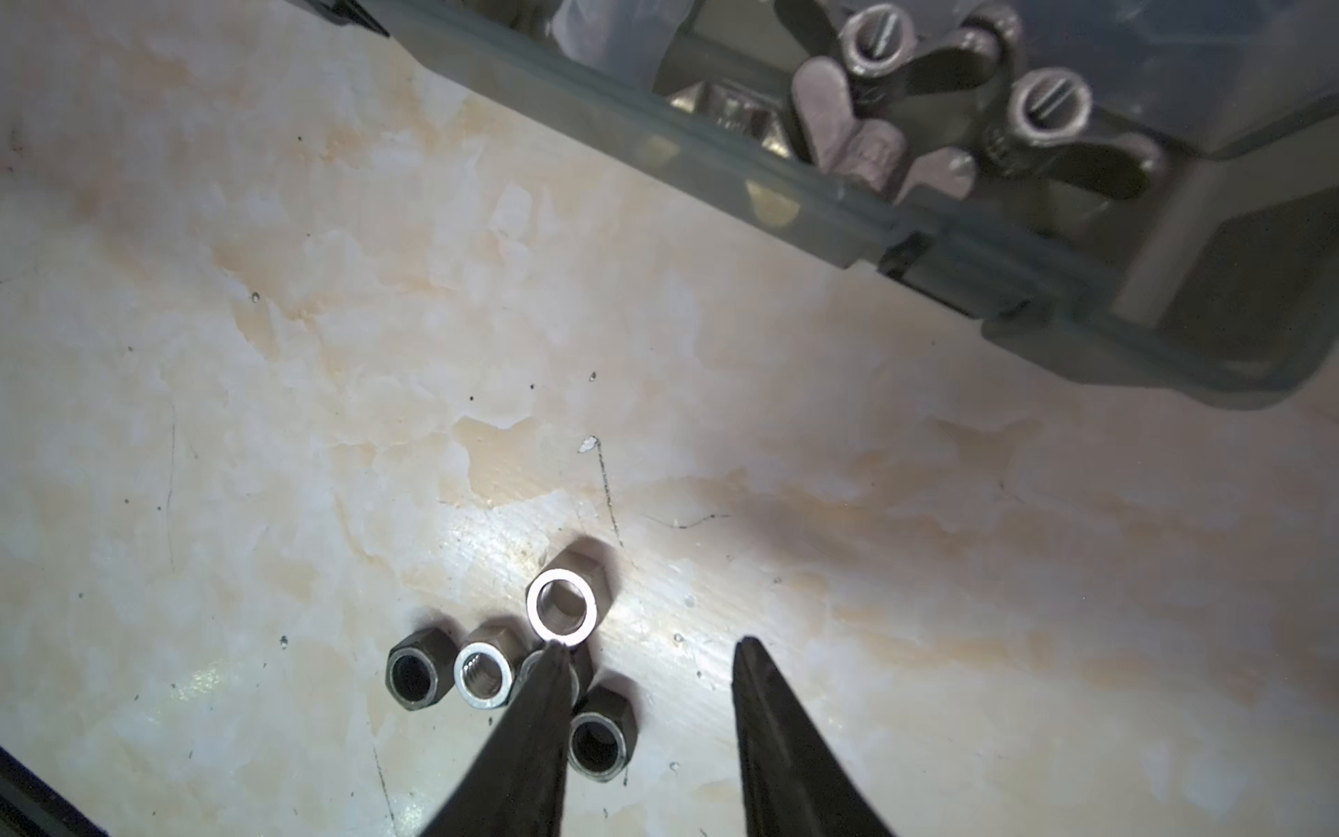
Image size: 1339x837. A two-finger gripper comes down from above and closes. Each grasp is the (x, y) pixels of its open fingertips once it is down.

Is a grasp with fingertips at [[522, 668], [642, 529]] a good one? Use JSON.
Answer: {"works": false, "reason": "blocked"}

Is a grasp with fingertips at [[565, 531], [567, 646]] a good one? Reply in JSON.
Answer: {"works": true}

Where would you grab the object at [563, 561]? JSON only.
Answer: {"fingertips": [[526, 538], [626, 645]]}

